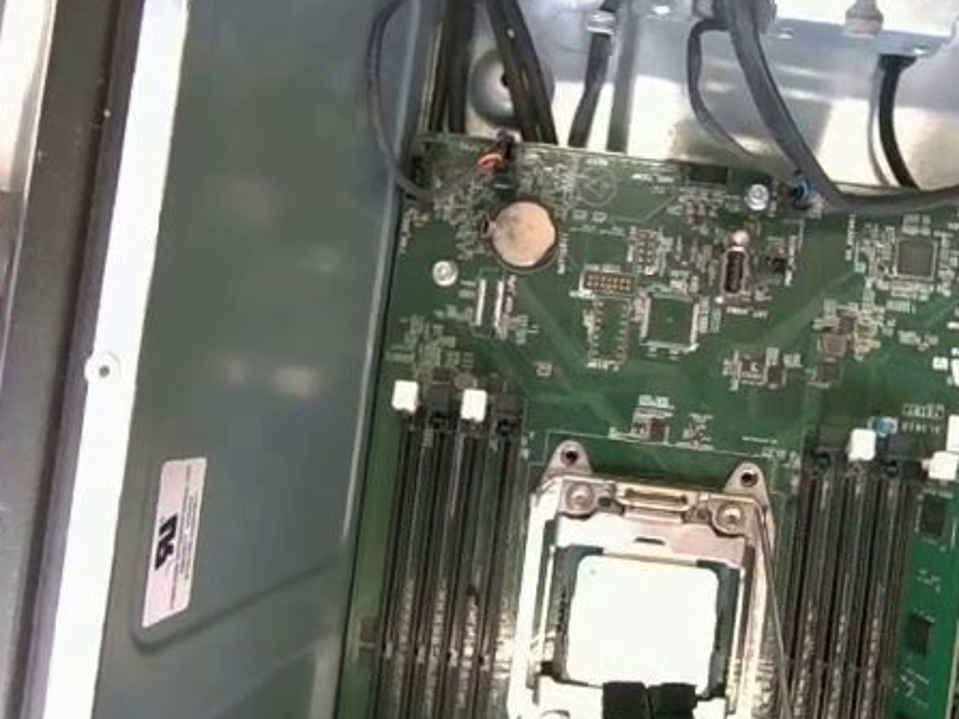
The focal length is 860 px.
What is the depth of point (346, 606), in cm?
26.7
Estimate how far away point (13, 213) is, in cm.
29.3
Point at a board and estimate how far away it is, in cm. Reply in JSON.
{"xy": [842, 327], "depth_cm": 26.5}
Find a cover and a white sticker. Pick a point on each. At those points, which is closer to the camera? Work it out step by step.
Cover: pixel (646, 503), depth ≈ 25.8 cm
White sticker: pixel (179, 544), depth ≈ 15.9 cm
Compare the depths: 15.9 < 25.8
Closer: white sticker
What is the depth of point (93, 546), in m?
0.118
